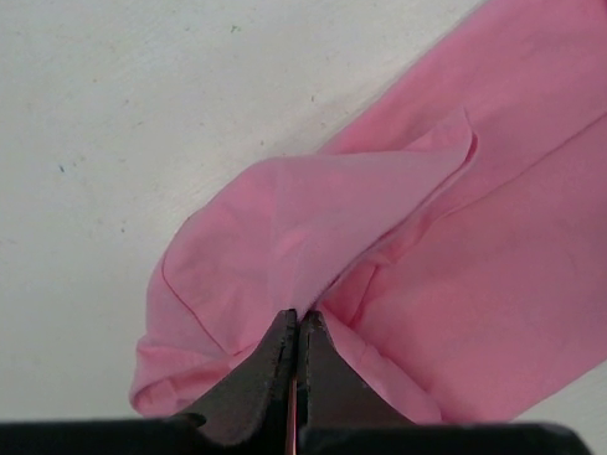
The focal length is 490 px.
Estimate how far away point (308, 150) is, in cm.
31.7
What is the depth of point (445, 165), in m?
0.256
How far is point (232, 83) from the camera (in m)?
0.320
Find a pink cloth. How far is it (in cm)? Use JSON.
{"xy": [499, 226], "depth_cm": 30.4}
